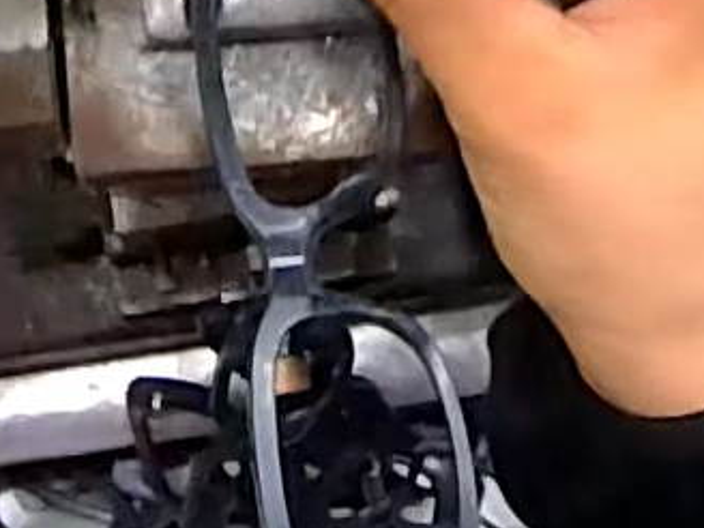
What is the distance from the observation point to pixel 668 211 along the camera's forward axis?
22.0cm

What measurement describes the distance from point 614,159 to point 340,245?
0.168 metres

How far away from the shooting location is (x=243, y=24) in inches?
9.61

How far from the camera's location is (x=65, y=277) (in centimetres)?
38.3

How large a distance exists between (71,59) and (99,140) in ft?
0.057

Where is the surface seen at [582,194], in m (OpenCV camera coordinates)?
(0.041, -0.012, 0.220)

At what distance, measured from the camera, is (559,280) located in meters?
0.231

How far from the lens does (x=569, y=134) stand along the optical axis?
217mm

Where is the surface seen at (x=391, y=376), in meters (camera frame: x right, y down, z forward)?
(0.014, 0.041, 0.444)

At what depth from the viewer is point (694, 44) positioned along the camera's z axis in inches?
8.50

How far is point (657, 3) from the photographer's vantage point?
218 mm

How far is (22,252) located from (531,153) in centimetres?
21.1

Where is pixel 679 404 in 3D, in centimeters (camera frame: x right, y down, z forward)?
(6.6, 2.8, 24.5)

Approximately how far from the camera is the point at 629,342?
0.237m

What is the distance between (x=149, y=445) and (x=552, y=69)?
0.261 meters

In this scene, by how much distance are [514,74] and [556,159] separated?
0.017 m

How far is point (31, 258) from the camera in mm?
381
